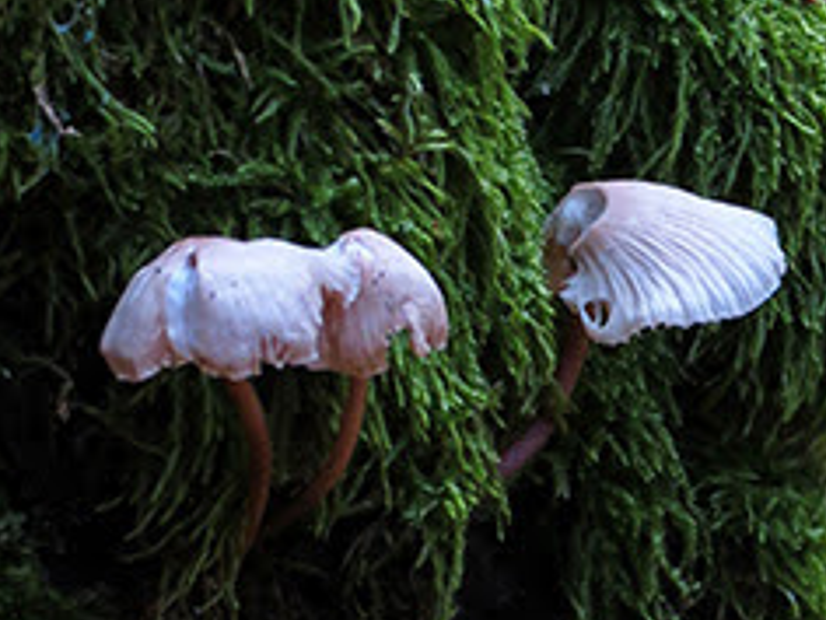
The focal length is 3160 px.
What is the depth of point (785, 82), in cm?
40.2
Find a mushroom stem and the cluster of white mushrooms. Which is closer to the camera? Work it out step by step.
Mushroom stem: pixel (558, 401), depth ≈ 37.4 cm
Cluster of white mushrooms: pixel (397, 299), depth ≈ 32.5 cm
Comparison: 32.5 < 37.4
Closer: cluster of white mushrooms
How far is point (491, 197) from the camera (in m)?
0.36
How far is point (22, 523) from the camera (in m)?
0.34
